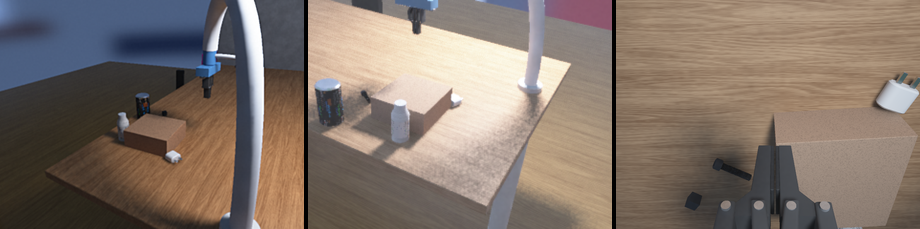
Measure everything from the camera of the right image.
How far forward must the end effector still travel before its fingertips draw even with the plug seen at [898, 94]?
A. 4.4 inches
B. 6.5 inches
B. 6.5 inches

Approach-axis distance from fingertips to the bolt seen at [730, 169], please.
A. 6.5 inches
B. 4.4 inches
A. 6.5 inches

what's the side-to-side gap from the fingers to the plug seen at [898, 94]
A. right by 6.5 inches
B. left by 6.5 inches
A. right by 6.5 inches

how far is the box seen at [849, 159] away from the gripper tips
A. 1.0 inches
B. 3.7 inches
C. 7.3 inches
D. 1.9 inches
C. 7.3 inches

